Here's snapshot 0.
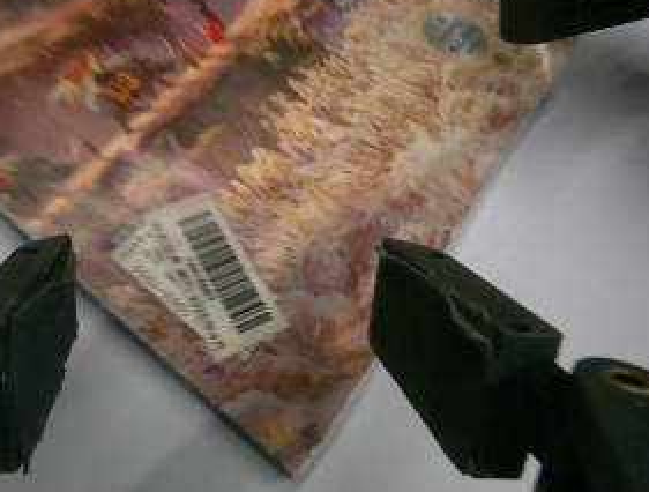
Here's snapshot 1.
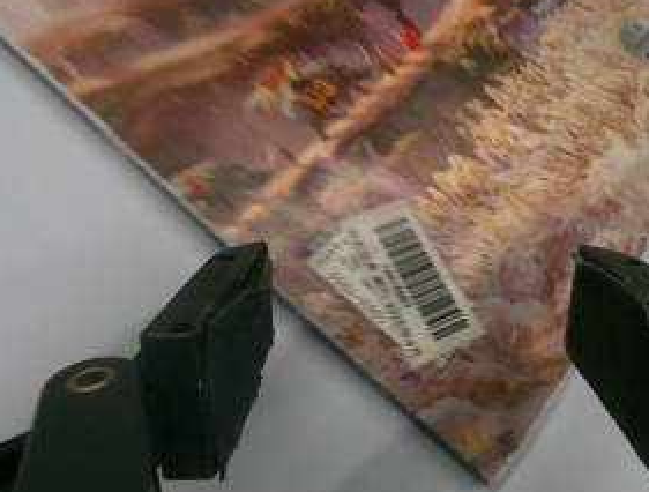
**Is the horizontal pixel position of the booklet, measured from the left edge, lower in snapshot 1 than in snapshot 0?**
no

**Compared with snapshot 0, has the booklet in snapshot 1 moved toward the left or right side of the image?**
right

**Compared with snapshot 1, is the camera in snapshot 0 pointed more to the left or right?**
right

